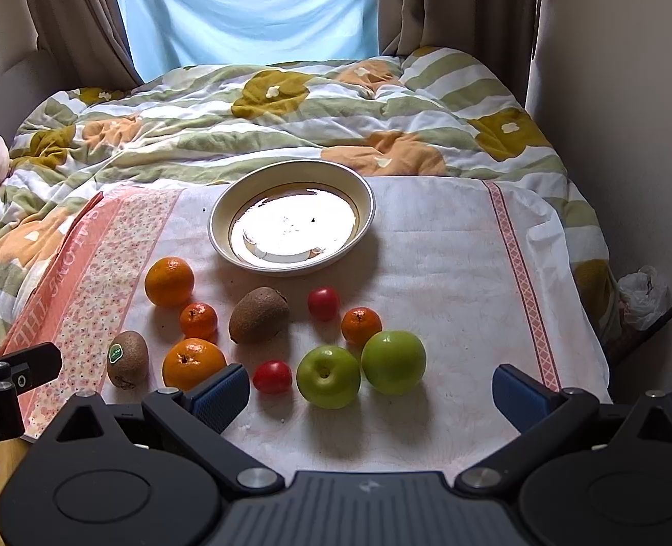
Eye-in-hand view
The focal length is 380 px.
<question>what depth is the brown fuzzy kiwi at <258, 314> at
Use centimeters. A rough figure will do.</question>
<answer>about 34 cm</answer>
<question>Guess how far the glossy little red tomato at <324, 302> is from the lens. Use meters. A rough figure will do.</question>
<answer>about 0.37 m</answer>
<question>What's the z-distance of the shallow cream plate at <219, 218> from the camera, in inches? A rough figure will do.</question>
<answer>about 18 in</answer>
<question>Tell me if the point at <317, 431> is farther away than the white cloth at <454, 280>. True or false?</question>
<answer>false</answer>
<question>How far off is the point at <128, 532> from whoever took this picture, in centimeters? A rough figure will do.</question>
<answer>about 4 cm</answer>
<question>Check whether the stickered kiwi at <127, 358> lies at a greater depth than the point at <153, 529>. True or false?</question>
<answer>true</answer>
